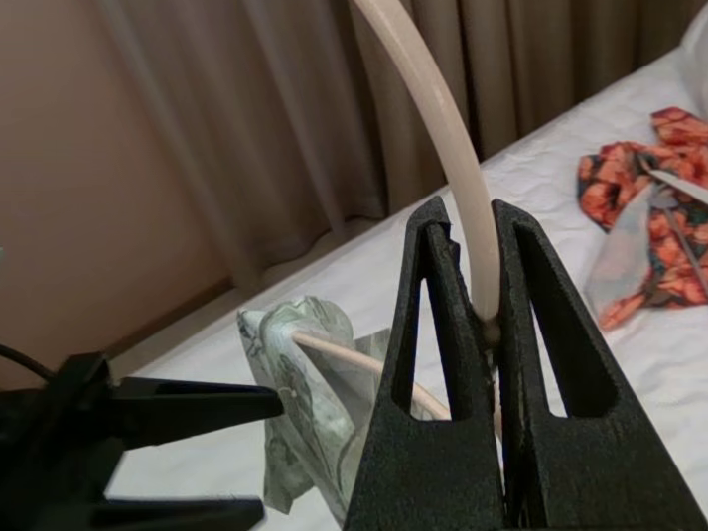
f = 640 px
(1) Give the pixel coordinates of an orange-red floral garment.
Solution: (689, 221)
